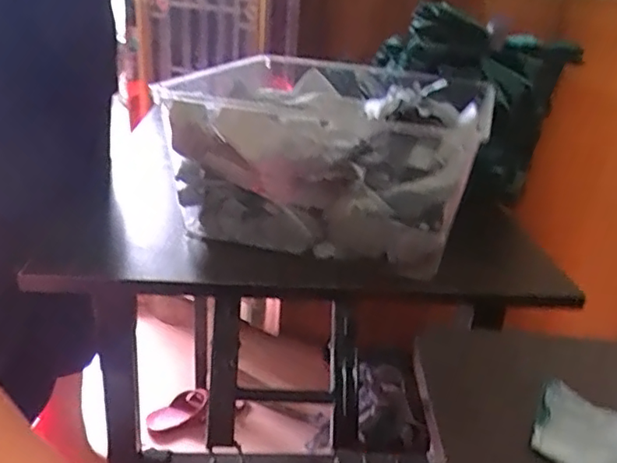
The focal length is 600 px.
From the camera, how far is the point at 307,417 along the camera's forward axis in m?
1.491

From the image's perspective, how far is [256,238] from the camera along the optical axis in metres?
0.581

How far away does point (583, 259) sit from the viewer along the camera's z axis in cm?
140.6

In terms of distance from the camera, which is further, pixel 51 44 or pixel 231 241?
pixel 51 44

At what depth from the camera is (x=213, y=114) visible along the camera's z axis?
0.528 metres

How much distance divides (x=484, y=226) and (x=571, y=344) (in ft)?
1.007

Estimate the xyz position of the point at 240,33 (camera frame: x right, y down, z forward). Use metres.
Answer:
(-0.153, -0.445, 1.340)

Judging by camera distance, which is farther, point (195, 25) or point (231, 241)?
point (195, 25)

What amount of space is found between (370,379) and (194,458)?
796 mm

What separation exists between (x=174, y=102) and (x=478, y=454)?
41.8cm

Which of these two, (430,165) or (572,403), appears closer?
(572,403)

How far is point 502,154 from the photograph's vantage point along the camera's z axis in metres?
0.749

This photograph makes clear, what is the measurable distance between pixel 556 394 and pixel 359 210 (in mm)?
234

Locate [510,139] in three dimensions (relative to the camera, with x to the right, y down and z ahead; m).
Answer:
(0.248, -0.113, 0.731)

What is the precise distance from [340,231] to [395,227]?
0.057m

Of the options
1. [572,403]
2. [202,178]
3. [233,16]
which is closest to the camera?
[572,403]

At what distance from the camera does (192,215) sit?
59.1cm

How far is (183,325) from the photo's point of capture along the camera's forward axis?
1.817 metres

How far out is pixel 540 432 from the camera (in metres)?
0.362

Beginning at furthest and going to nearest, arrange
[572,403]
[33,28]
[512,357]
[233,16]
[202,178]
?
[233,16]
[33,28]
[202,178]
[512,357]
[572,403]

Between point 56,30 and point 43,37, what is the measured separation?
0.025m

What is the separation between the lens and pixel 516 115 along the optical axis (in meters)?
0.699

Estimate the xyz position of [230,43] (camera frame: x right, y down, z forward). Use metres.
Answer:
(-0.180, -0.432, 1.367)
